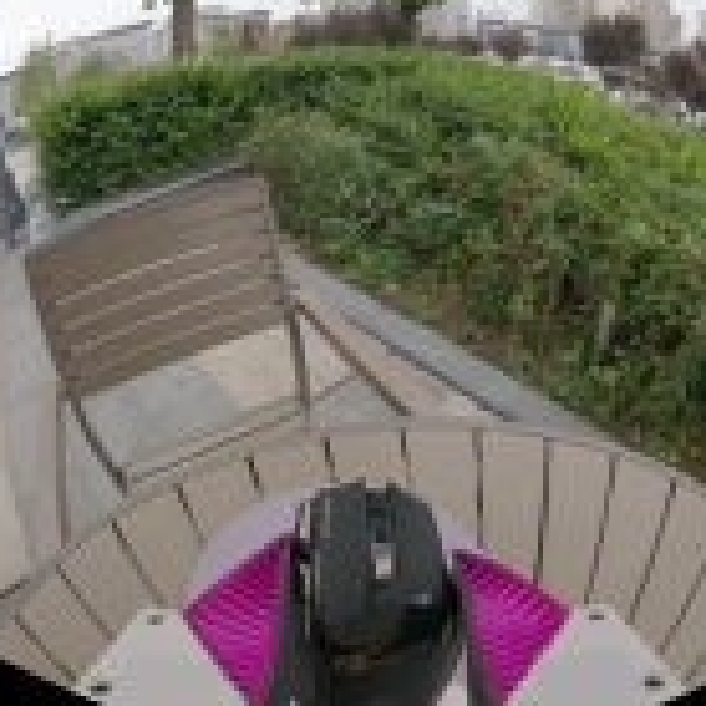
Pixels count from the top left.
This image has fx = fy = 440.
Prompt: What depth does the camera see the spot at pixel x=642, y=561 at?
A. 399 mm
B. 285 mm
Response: B

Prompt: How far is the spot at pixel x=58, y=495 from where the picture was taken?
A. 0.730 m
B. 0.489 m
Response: B

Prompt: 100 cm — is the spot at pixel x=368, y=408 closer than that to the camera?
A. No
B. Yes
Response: A

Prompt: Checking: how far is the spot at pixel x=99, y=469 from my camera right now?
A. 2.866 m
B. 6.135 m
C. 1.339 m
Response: C

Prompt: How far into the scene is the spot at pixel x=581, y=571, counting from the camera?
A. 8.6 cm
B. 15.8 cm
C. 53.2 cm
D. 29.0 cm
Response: D

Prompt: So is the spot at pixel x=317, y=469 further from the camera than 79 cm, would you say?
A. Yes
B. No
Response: B

